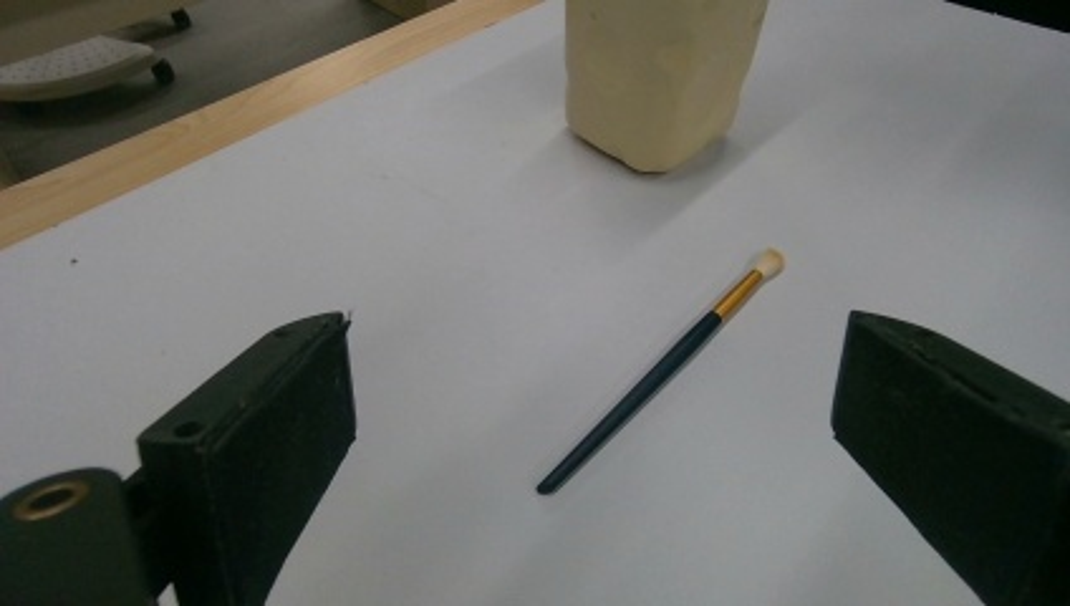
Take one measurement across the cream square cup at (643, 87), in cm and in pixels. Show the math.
True size ≈ 9.5 cm
Endpoints: (566, 87), (743, 87)
Size in pixels = 743 - 566 = 177 px
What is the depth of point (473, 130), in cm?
34.4
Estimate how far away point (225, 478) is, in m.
0.062
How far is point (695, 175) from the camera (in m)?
0.310
